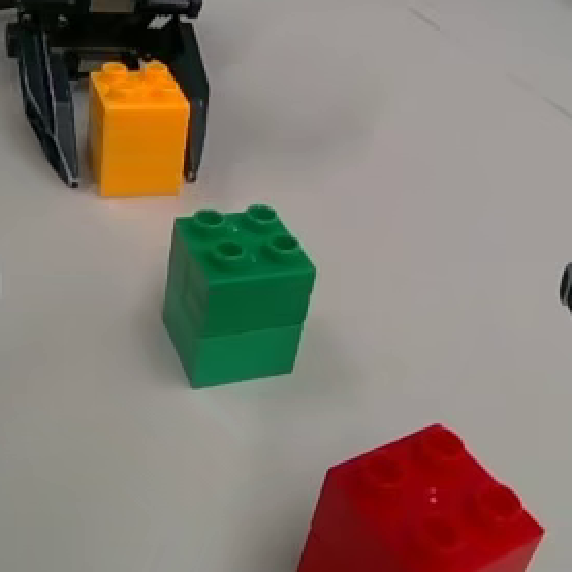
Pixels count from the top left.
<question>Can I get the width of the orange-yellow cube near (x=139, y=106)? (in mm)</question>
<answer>Approx. 34mm.</answer>
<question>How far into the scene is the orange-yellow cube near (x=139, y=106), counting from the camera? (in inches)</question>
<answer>Approx. 11.1in.</answer>
